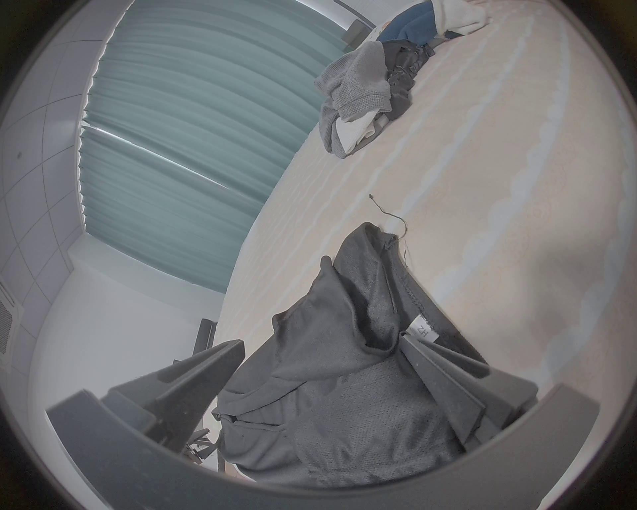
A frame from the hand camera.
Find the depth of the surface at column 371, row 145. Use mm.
approx. 252 millimeters

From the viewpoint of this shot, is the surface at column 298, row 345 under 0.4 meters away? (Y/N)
Y

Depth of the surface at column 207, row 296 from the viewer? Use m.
approx. 2.263 meters

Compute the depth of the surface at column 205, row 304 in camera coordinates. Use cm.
approx. 217.0 centimeters

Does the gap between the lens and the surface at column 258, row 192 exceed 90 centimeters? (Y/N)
Y

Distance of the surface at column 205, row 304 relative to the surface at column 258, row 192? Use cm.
approx. 179.8 centimeters

